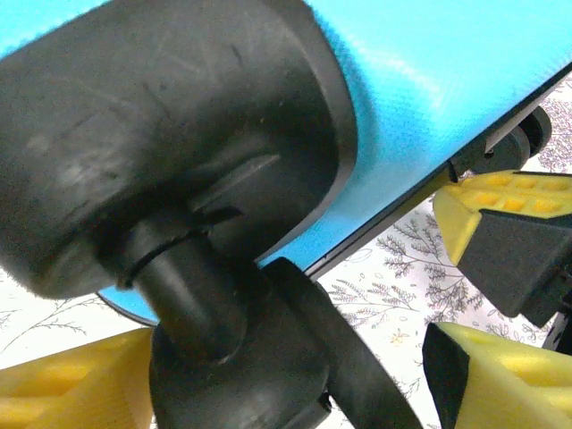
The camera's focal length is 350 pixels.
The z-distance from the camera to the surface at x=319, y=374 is 0.061 m.
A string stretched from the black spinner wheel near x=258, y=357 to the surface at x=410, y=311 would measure 0.231 m.
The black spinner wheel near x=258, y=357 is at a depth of 0.063 m.
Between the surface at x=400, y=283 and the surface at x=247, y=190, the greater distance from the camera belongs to the surface at x=400, y=283.
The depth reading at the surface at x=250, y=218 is 0.067 m.
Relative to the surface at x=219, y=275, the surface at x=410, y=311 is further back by 0.207 m.
